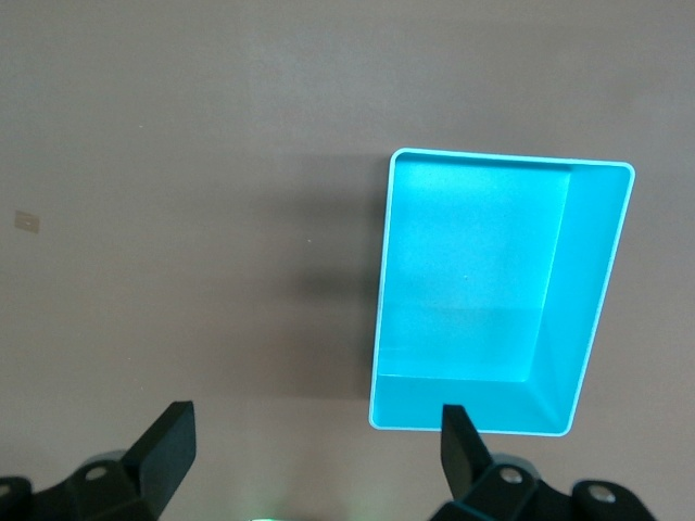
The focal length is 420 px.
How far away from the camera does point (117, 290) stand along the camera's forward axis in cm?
54.5

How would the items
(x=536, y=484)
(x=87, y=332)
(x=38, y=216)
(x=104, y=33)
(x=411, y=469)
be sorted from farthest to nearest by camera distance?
(x=411, y=469)
(x=87, y=332)
(x=38, y=216)
(x=104, y=33)
(x=536, y=484)

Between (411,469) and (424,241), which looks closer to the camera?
(424,241)

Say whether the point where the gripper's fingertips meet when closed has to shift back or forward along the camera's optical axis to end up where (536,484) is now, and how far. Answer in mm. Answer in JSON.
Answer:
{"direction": "back", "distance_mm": 61}

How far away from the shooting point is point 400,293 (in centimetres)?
54.9

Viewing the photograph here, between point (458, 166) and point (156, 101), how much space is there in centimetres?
36.0

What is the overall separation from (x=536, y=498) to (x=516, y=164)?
0.462 meters

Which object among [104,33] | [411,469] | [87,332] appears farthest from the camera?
[411,469]

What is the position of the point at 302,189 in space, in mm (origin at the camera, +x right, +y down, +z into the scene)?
(-58, -88, 509)

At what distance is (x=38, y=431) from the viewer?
1.995ft

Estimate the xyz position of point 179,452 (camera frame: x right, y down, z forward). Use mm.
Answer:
(-56, 62, 136)

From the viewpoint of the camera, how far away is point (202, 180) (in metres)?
0.505

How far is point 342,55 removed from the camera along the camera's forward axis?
46.7 centimetres

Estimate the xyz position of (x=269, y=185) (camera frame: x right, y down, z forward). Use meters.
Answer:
(-0.097, -0.093, 0.507)

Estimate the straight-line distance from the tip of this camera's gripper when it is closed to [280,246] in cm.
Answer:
38.2

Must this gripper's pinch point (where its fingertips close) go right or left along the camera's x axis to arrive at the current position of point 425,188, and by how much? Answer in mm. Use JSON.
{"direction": "right", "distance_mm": 102}

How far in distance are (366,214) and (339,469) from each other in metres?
0.390

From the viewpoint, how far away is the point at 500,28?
0.460 m

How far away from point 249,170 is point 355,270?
0.179 m

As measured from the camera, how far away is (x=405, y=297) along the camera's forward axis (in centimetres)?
55.1

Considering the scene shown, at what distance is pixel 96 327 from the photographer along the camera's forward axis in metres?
0.561

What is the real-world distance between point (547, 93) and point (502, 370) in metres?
0.360

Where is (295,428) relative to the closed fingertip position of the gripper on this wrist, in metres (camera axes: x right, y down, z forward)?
(-0.068, 0.182, 0.445)

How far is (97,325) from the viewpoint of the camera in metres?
0.560

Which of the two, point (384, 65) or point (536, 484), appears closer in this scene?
point (536, 484)

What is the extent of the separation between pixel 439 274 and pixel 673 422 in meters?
0.427

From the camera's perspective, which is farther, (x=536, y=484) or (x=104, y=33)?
(x=104, y=33)
